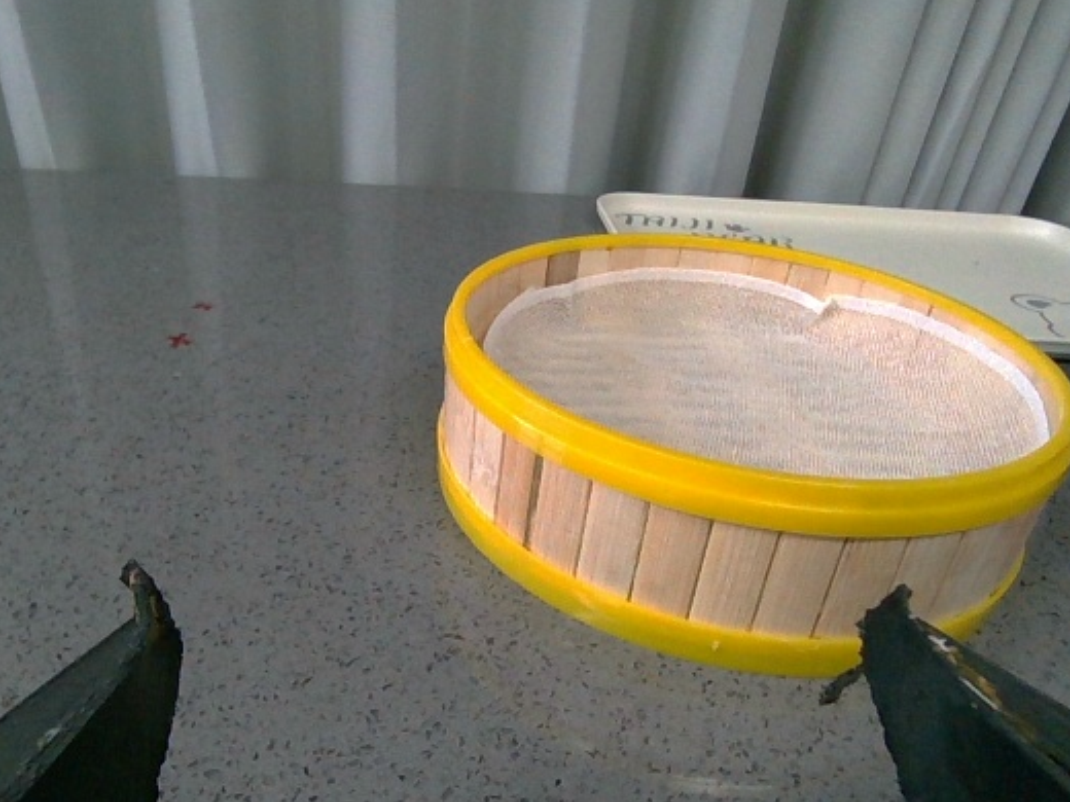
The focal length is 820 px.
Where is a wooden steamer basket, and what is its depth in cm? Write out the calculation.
Position in the image: (692, 556)
Opposite edges: (445, 396), (1036, 514)
Span in the image = sqrt((1036 - 445)^2 + (514 - 396)^2) = 603 px
Physical span ≈ 18.0 cm
Depth = focal length * physical span / span in the image = 820 * 18.0 / 603 = 24.5 cm
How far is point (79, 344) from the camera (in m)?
0.415
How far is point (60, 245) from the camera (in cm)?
55.5
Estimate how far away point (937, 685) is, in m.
0.086
